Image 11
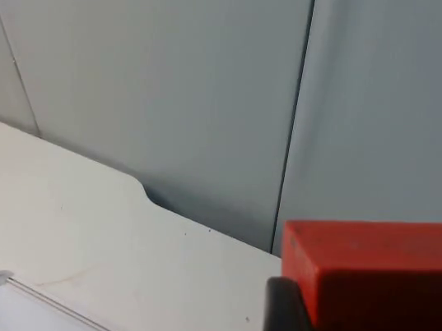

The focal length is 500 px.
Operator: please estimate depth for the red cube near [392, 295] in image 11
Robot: about 9.5 cm
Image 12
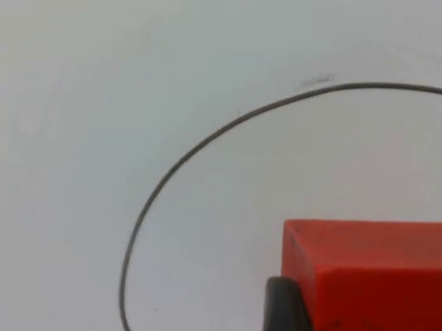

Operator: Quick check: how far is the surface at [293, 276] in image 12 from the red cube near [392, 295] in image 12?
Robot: about 3.4 cm
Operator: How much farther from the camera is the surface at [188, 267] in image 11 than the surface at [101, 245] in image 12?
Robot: 45.1 cm
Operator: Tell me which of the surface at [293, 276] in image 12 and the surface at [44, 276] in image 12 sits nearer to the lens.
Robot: the surface at [293, 276] in image 12
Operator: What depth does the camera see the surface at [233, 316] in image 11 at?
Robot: about 58.0 cm
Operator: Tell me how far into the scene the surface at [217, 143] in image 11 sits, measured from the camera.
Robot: about 60.8 cm
